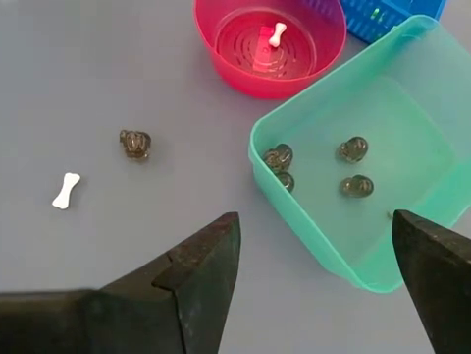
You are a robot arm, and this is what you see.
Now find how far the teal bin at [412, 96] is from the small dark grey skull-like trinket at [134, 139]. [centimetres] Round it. 24 centimetres
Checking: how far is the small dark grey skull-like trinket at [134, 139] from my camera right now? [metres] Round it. 0.23 metres
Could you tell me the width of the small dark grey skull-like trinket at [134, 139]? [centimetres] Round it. 2 centimetres
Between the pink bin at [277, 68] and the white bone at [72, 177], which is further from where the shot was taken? the pink bin
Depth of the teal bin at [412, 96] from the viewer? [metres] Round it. 0.30 metres
